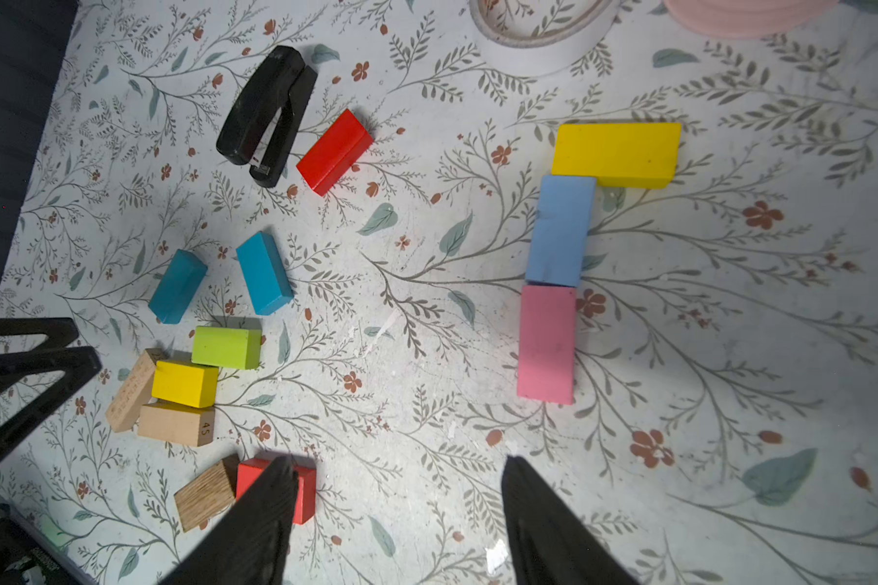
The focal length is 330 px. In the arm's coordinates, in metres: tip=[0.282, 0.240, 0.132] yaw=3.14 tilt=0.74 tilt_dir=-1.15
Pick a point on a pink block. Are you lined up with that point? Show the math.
Pink block: pixel (548, 303)
Where the gripper would land if lowered vertically: (471, 411)
Error right in the picture ≈ 0.048 m
Error up in the picture ≈ 0.060 m
Picture right, in the arm's axes = (cos(yaw), sin(yaw)) = (cos(3.14), sin(3.14)) = (-1.000, 0.002)
Picture up, in the arm's axes = (-sin(yaw), cos(yaw)) = (-0.002, -1.000)
Move = error right · picture right + error up · picture up = 0.048 · (-1.000, 0.002) + 0.060 · (-0.002, -1.000) = (-0.048, -0.060) m
New position = tip + move = (0.282, 0.240) + (-0.048, -0.060) = (0.234, 0.180) m
Distance to move = √((-0.048)² + (-0.060)²) = 0.077 m
Lined up (within 0.02 m)? 0.077 ≥ 0.02, so no
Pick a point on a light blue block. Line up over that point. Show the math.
Light blue block: pixel (567, 193)
Where the gripper would land if lowered vertically: (471, 411)
Error right in the picture ≈ 0.062 m
Error up in the picture ≈ 0.119 m
Picture right, in the arm's axes = (cos(yaw), sin(yaw)) = (cos(3.14), sin(3.14)) = (-1.000, 0.002)
Picture up, in the arm's axes = (-sin(yaw), cos(yaw)) = (-0.002, -1.000)
Move = error right · picture right + error up · picture up = 0.062 · (-1.000, 0.002) + 0.119 · (-0.002, -1.000) = (-0.062, -0.119) m
New position = tip + move = (0.282, 0.240) + (-0.062, -0.119) = (0.220, 0.121) m
Distance to move = √((-0.062)² + (-0.119)²) = 0.134 m
Lined up before moving (within 0.02 m)? 0.134 ≥ 0.02, so no
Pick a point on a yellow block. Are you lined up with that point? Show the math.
Yellow block: pixel (626, 155)
Where the gripper would land if lowered vertically: (471, 411)
Error right in the picture ≈ 0.093 m
Error up in the picture ≈ 0.136 m
Picture right, in the arm's axes = (cos(yaw), sin(yaw)) = (cos(3.14), sin(3.14)) = (-1.000, 0.002)
Picture up, in the arm's axes = (-sin(yaw), cos(yaw)) = (-0.002, -1.000)
Move = error right · picture right + error up · picture up = 0.093 · (-1.000, 0.002) + 0.136 · (-0.002, -1.000) = (-0.093, -0.136) m
New position = tip + move = (0.282, 0.240) + (-0.093, -0.136) = (0.189, 0.104) m
Distance to move = √((-0.093)² + (-0.136)²) = 0.165 m
Lined up (within 0.02 m)? 0.165 ≥ 0.02, so no
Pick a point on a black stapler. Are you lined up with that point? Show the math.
Black stapler: pixel (281, 84)
Where the gripper would land if lowered vertically: (471, 411)
Error right in the picture ≈ -0.138 m
Error up in the picture ≈ 0.232 m
Picture right, in the arm's axes = (cos(yaw), sin(yaw)) = (cos(3.14), sin(3.14)) = (-1.000, 0.002)
Picture up, in the arm's axes = (-sin(yaw), cos(yaw)) = (-0.002, -1.000)
Move = error right · picture right + error up · picture up = -0.138 · (-1.000, 0.002) + 0.232 · (-0.002, -1.000) = (0.138, -0.232) m
New position = tip + move = (0.282, 0.240) + (0.138, -0.232) = (0.420, 0.008) m
Distance to move = √(0.138² + (-0.232)²) = 0.270 m
Lined up (within 0.02 m)? 0.270 ≥ 0.02, so no
